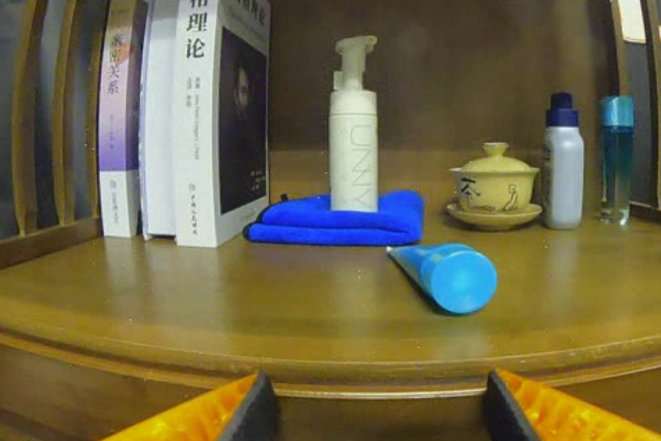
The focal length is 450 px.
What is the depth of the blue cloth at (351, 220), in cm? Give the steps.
Real size ≈ 13.6 cm
Edges: (251, 225), (421, 217)
Size in the image = √((421 − 251)² + (225 − 217)²) = 170 px
Distance = focal length × real size ÷ size in the image = 450 × 13.6 ÷ 170 = 36.0 cm
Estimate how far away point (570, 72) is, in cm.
48.4
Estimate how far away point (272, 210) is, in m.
0.366
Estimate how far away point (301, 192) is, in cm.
49.7
